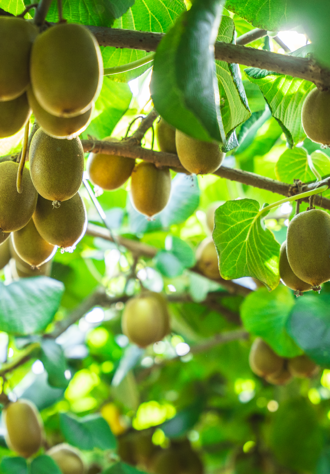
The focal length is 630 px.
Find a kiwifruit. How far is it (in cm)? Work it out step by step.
Position in the image: (66, 69)
Edge pixels: (66, 23), (66, 116)
Apparent size = 116 - 23 = 93 px
True size ≈ 6.0 cm
Distance from the camera = focal length * true size / apparent size = 630 * 6.0 / 93 = 40.6 cm
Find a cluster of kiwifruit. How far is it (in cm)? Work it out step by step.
Position in the image: (279, 364)
Edge pixels: (248, 356), (316, 373)
Apparent size = sqrt((316 - 248)^2 + (373 - 356)^2) = 70 px
True size ≈ 10.7 cm
Distance from the camera = focal length * true size / apparent size = 630 * 10.7 / 70 = 96.3 cm
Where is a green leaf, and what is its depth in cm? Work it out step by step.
Position in the image: (245, 243)
Edge pixels: (226, 202), (269, 289)
Apparent size = sqrt((269 - 226)^2 + (289 - 202)^2) = 97 px
True size ≈ 9.3 cm
Distance from the camera = focal length * true size / apparent size = 630 * 9.3 / 97 = 60.4 cm
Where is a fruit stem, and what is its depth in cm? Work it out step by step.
Position in the image: (23, 159)
Edge pixels: (18, 192), (28, 120)
Apparent size = sqrt((28 - 18)^2 + (192 - 120)^2) = 73 px
True size ≈ 5.6 cm
Distance from the camera = focal length * true size / apparent size = 630 * 5.6 / 73 = 48.3 cm
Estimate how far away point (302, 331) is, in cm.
78.0
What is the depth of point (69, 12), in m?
0.508
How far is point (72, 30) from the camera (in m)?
0.413
